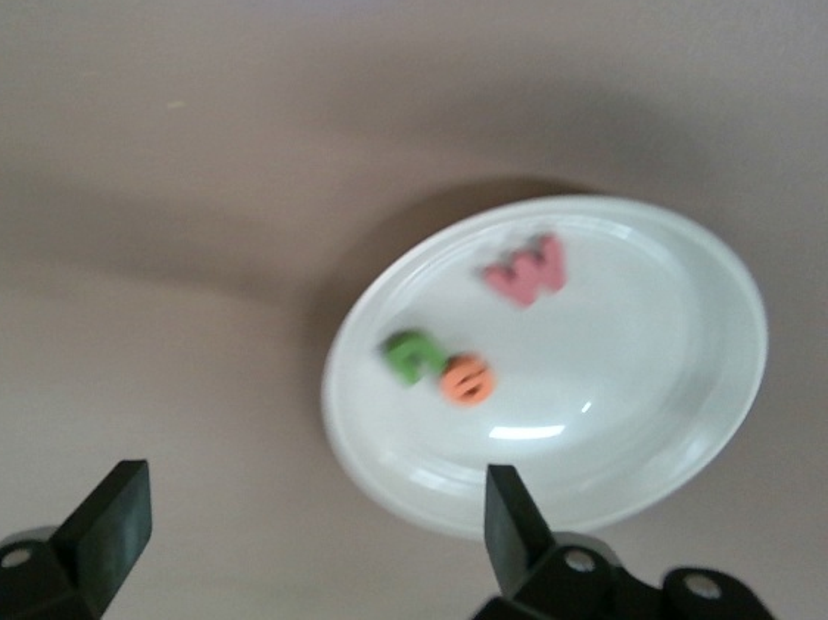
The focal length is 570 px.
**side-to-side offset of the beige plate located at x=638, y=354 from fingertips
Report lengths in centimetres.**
Roughly 14.6 cm to the right for the beige plate located at x=638, y=354.

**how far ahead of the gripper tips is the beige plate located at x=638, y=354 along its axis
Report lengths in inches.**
4.3 in.

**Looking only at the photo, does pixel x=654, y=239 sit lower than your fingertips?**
No.

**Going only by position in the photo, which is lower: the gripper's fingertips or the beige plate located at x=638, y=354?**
In the photo, the gripper's fingertips appear lower than the beige plate located at x=638, y=354.

